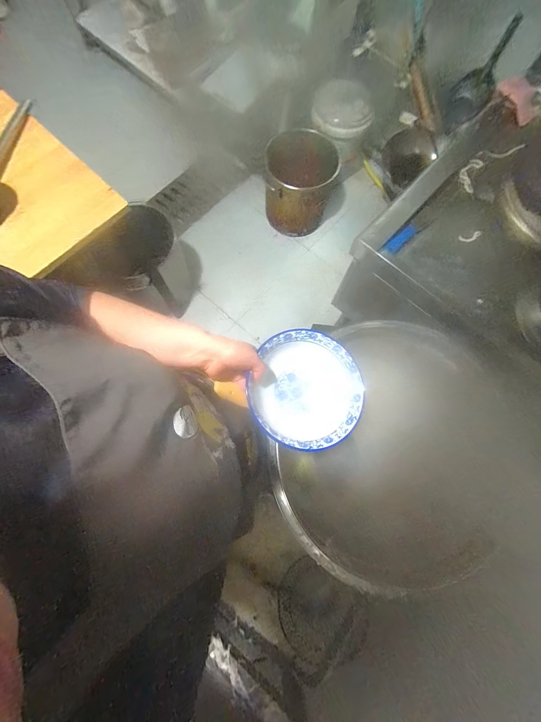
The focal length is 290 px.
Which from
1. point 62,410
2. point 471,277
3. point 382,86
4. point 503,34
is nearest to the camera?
point 62,410

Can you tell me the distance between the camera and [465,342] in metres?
0.764

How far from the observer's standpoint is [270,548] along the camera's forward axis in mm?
655

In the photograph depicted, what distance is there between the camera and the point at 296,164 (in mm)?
1483

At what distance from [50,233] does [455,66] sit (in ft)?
6.028

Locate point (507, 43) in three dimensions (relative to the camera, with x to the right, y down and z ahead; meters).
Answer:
(0.994, -1.328, 1.211)

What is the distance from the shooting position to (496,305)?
0.786 meters

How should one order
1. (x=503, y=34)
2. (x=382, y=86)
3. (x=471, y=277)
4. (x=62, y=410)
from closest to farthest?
1. (x=62, y=410)
2. (x=471, y=277)
3. (x=503, y=34)
4. (x=382, y=86)

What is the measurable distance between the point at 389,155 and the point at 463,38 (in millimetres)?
468

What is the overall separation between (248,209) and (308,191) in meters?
0.379

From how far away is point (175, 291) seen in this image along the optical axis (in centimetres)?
159.3

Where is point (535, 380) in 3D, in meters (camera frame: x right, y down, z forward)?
(0.671, 0.048, 0.732)

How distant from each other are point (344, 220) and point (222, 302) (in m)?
0.818

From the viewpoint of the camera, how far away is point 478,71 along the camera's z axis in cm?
129.0

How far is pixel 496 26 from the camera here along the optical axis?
120.1 centimetres

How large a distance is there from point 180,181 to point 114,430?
1782 mm

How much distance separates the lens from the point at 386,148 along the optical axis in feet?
5.180

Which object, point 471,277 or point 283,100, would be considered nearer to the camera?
point 471,277

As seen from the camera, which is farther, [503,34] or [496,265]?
[503,34]

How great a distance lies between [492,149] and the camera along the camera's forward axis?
0.904 meters

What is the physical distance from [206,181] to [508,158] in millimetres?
1364

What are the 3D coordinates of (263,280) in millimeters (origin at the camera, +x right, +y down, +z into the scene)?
(-39, -468, 1673)
